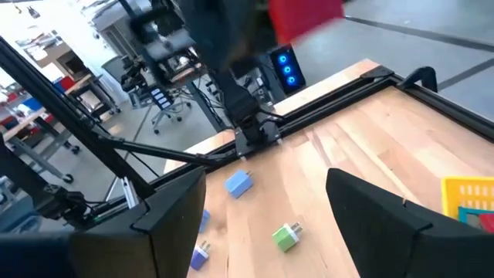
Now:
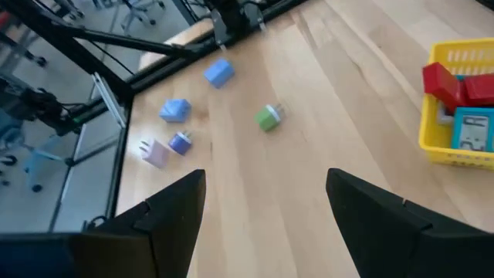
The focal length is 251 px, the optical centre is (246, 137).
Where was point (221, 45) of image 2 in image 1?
[242, 156]
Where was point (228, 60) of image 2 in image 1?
[248, 171]
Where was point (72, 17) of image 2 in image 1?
[110, 112]
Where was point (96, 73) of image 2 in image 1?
[125, 177]
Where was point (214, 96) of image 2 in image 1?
[232, 207]
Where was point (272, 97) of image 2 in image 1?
[290, 214]
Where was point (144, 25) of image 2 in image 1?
[172, 121]
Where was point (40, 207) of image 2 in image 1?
out of view
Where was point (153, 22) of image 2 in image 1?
[179, 119]
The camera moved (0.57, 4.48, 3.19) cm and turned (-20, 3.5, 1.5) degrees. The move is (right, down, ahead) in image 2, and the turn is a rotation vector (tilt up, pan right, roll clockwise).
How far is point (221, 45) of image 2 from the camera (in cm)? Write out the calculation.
Same point in image 1: (242, 156)
Lens distortion: small
With the camera's turn undone = (242, 156) rotated by (20, -3.5, -1.5) degrees = (225, 67)
Shift in y = 67 - 45 = 22 px
Pixels from centre = 67 - 137 = -70 px
Depth = (focal length · move down - pixels from centre · move ahead) / shift = (251 · 4.48 - (-70) · 3.19) / 22 = (1124.48 - (-223.3)) / 22 = 1347.78 / 22 = 61.3 cm
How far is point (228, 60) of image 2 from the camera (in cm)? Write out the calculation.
Same point in image 1: (248, 171)
Lens distortion: small
With the camera's turn undone = (248, 171) rotated by (20, -3.5, -1.5) degrees = (232, 82)
Shift in y = 82 - 60 = 22 px
Pixels from centre = 82 - 137 = -55 px
Depth = (focal length · move down - pixels from centre · move ahead) / shift = (251 · 4.48 - (-55) · 3.19) / 22 = (1124.48 - (-175.45)) / 22 = 1299.93 / 22 = 59.1 cm
